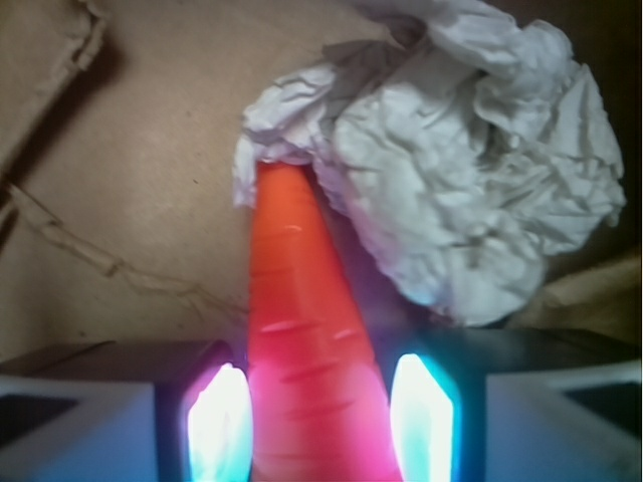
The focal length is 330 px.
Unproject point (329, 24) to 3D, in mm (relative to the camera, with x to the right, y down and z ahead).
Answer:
(5, -46, 67)

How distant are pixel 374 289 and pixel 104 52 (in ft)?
0.24

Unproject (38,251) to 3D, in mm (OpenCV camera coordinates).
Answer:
(-52, 1, 61)

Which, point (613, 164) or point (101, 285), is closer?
point (613, 164)

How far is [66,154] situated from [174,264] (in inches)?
1.20

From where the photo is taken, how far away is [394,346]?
0.07 metres

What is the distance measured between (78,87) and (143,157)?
20 millimetres

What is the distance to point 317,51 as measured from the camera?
0.220ft

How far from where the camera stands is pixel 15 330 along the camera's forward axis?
61mm

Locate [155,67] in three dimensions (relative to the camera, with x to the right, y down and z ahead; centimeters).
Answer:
(-3.0, -3.6, 6.4)

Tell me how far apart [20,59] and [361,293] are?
0.274 feet

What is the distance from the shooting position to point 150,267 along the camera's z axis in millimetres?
64

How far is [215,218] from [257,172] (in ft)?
0.04

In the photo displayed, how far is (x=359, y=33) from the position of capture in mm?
67

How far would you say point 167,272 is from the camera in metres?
0.07

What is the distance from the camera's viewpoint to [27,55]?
0.195 ft

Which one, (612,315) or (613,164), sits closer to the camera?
(613,164)

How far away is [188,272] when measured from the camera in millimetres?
65

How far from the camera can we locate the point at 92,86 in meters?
0.06

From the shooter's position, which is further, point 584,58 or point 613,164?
point 584,58
